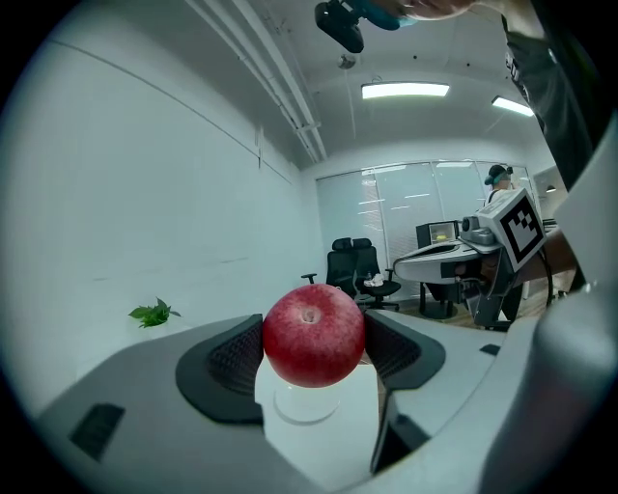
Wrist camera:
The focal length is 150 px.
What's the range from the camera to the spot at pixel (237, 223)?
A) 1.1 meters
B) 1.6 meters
A

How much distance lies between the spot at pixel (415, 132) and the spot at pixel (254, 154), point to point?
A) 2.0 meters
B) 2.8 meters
B

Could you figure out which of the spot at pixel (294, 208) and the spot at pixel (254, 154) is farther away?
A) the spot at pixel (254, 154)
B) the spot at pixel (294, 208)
B

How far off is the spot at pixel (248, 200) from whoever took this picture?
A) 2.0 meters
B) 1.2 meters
B

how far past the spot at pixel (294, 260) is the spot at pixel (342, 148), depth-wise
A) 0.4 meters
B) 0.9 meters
A

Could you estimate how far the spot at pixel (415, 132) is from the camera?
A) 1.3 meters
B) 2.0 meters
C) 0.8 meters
B

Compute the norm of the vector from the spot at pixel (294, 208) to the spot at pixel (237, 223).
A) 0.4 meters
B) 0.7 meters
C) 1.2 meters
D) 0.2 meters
C

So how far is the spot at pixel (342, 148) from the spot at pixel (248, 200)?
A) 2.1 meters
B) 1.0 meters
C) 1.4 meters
A

